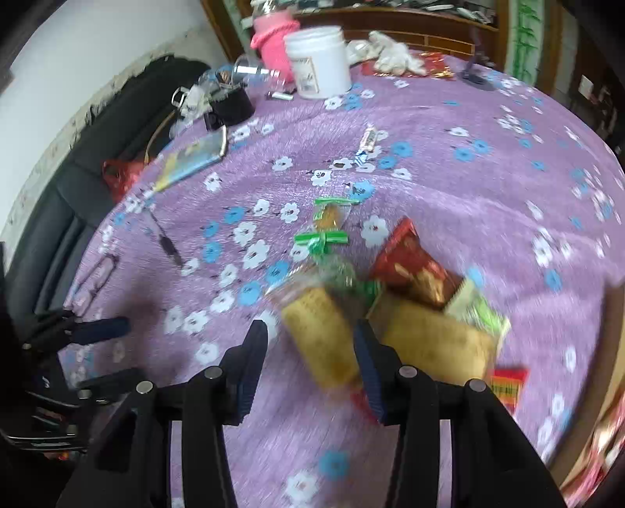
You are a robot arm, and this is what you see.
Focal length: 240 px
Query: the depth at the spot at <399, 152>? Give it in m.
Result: I'd estimate 0.212 meters.
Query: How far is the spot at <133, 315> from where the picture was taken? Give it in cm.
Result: Maybe 20.0 centimeters.
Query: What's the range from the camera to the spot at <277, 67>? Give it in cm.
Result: Estimated at 30.5 centimeters.
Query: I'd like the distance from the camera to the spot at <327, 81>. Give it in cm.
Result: Close to 26.5 centimeters.
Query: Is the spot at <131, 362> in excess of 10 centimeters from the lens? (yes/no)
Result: Yes
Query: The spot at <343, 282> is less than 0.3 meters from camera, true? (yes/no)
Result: Yes
